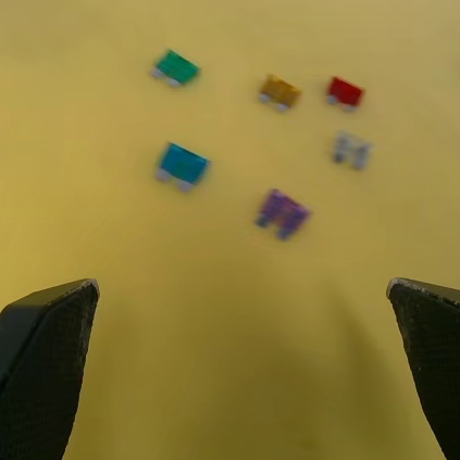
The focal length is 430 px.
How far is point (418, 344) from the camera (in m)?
0.089
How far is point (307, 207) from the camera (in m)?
0.172
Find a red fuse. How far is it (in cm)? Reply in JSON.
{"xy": [345, 92], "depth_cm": 21.5}
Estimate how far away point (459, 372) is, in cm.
7.3
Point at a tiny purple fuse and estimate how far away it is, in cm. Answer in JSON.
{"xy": [282, 211], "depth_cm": 16.4}
